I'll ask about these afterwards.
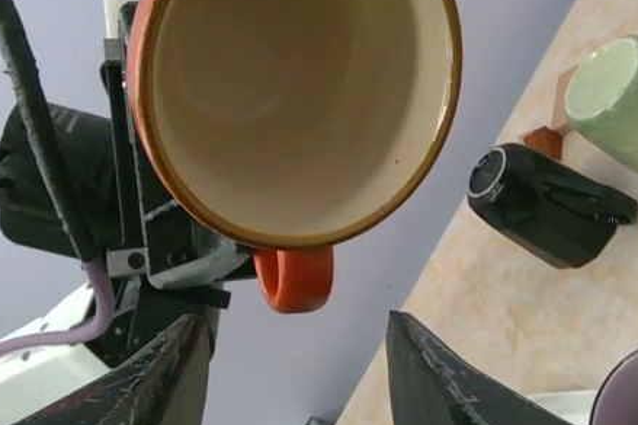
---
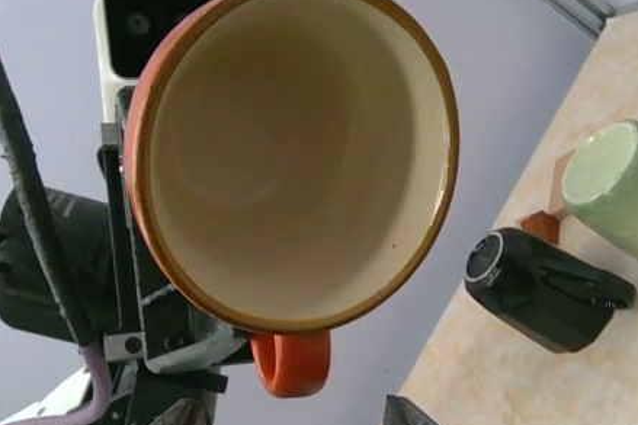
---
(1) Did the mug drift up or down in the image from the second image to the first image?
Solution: Up.
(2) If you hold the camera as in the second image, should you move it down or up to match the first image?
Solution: Down.
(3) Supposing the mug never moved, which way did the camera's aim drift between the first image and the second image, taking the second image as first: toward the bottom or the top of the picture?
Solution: The bottom.
